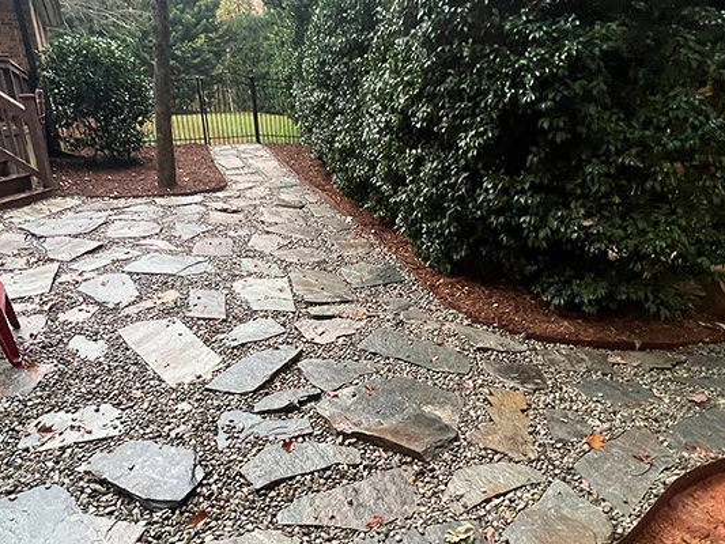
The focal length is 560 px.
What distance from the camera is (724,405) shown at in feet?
10.1

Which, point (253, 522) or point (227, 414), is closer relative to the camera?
point (253, 522)

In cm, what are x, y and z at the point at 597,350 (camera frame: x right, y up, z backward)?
(147, -49, -353)

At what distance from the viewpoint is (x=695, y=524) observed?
240 centimetres

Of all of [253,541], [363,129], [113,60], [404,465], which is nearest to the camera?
[253,541]

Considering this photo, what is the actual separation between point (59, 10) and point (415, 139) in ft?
36.0

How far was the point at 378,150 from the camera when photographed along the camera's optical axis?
5071mm

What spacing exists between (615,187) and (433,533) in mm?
2574

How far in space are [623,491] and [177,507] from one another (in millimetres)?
1792

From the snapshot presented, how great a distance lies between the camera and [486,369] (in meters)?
3.17

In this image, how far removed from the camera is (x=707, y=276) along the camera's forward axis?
382 cm

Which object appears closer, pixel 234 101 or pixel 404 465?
pixel 404 465

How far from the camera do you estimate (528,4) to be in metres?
3.55

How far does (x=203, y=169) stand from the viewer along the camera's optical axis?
8125mm

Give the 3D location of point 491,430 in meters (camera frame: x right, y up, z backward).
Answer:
(0.60, -0.74, -2.63)

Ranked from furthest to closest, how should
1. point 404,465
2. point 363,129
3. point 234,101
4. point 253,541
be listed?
point 234,101
point 363,129
point 404,465
point 253,541

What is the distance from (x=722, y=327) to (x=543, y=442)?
96.8 inches

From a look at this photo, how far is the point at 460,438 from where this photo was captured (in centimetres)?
254

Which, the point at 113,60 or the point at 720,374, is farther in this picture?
the point at 113,60

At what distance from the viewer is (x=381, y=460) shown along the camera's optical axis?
2376 mm

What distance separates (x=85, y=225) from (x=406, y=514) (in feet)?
14.1

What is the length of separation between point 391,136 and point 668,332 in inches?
103

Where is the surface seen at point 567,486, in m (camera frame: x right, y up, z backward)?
(0.85, -0.89, -2.34)
